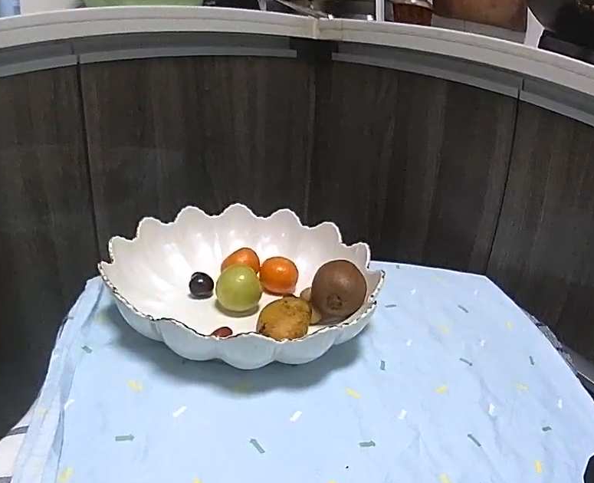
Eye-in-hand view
1. How far is the spot at (x=283, y=280) away from the spot at (x=534, y=241) in m? Use a full sentence.
The spot at (x=283, y=280) and the spot at (x=534, y=241) sit about 0.386 m from each other.
2. How much distance separates the camera from the spot at (x=56, y=180) in m? Use a full sentence.
The distance between the camera and the spot at (x=56, y=180) comes out to 0.562 m.
3. Could you estimate how far the spot at (x=99, y=60) is from the camera in m? Use a full sentence.
The range from the camera to the spot at (x=99, y=60) is 0.555 m.
4. How far into the scene is the spot at (x=21, y=432), counting from the camera in m? Use a full sentence.
The distance from the camera to the spot at (x=21, y=432) is 0.301 m.
5. Please tell me the depth of the spot at (x=277, y=264) as seen from the camera. (in m) Use a full sentence.
In this image, the depth of the spot at (x=277, y=264) is roughly 0.524 m.
